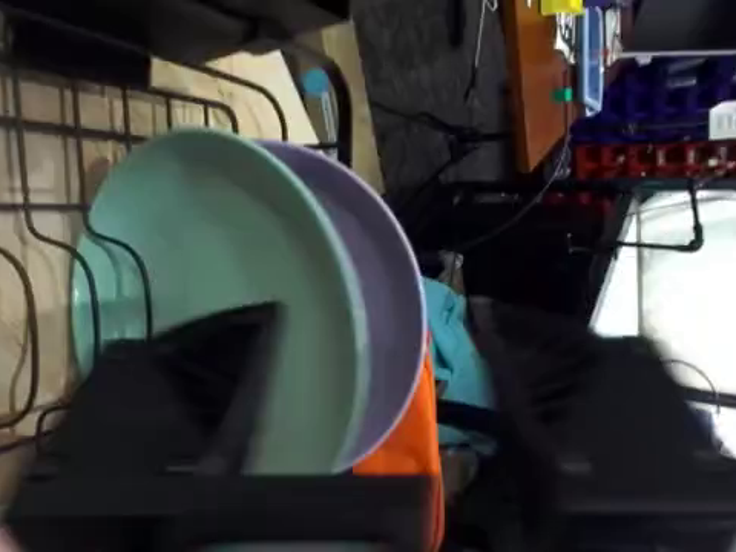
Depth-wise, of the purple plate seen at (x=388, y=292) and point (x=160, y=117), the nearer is the purple plate seen at (x=388, y=292).
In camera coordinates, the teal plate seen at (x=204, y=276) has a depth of 29 centimeters.
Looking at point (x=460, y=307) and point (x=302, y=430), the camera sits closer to point (x=302, y=430).
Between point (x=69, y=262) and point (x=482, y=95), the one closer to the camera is point (x=69, y=262).
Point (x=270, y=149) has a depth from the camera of 28 centimeters.
